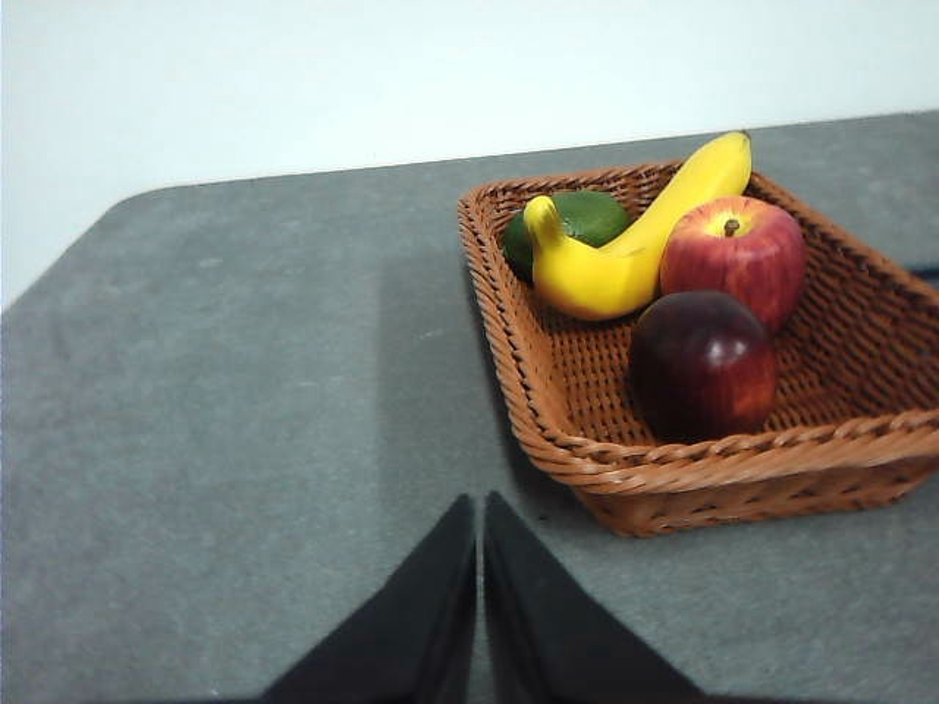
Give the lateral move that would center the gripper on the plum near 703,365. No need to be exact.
Right by 9 cm
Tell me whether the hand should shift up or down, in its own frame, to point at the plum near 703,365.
Down
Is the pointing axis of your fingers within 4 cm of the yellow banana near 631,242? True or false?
False
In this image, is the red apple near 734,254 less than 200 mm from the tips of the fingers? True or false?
False
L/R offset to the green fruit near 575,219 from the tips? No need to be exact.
Right by 6 cm
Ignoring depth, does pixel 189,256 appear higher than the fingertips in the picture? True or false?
True
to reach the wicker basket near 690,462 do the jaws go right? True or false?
True
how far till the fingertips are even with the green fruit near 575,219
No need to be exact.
~30 cm
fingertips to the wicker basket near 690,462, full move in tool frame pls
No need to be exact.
Right by 7 cm, then down by 4 cm, then forward by 8 cm
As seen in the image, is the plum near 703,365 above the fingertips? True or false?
True
